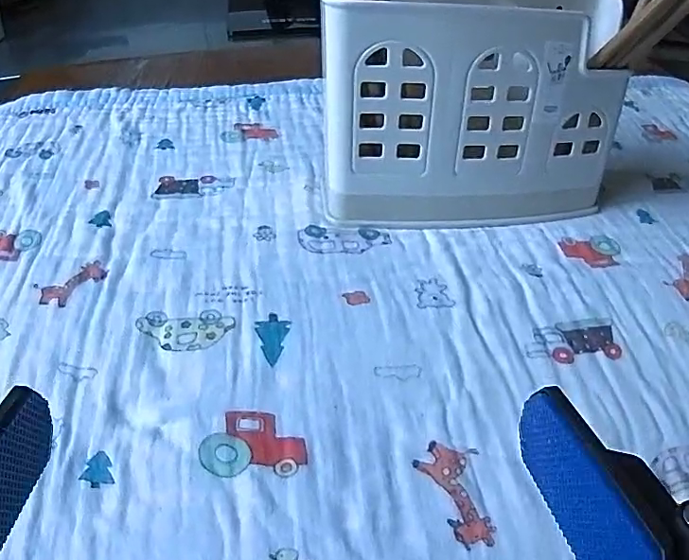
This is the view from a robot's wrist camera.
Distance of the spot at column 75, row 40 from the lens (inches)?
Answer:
The camera is 26.5 inches from the spot at column 75, row 40.
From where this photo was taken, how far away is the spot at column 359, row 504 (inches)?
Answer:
Around 8.8 inches.
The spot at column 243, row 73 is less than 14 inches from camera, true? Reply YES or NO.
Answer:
NO
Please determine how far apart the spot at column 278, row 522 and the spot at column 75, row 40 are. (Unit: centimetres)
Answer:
The distance is about 70.2 centimetres.
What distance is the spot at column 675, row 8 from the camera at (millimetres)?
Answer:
Estimated at 264 millimetres.
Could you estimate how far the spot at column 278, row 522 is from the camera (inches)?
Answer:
The camera is 8.5 inches from the spot at column 278, row 522.
